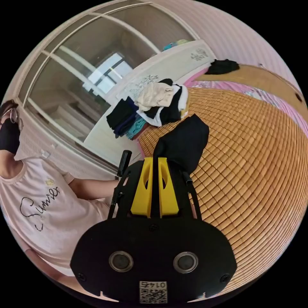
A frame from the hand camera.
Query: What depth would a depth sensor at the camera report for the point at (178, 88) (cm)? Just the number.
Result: 37.6
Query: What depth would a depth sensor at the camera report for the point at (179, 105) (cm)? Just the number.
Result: 41.2
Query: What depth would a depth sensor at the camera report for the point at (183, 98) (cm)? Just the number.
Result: 39.5
